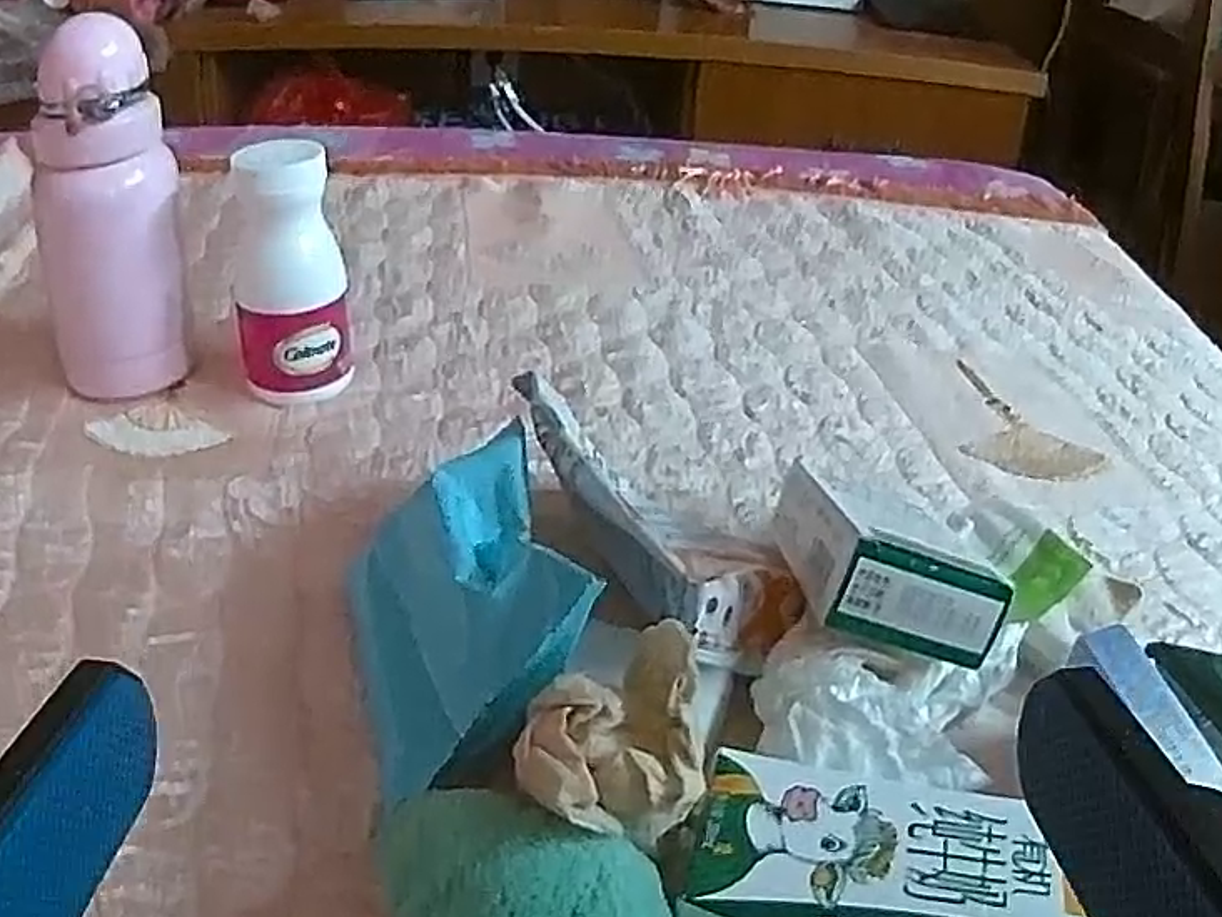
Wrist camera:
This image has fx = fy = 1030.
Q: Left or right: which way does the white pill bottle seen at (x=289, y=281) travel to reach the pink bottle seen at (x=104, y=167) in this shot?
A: left
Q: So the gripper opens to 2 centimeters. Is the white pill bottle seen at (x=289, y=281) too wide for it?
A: yes
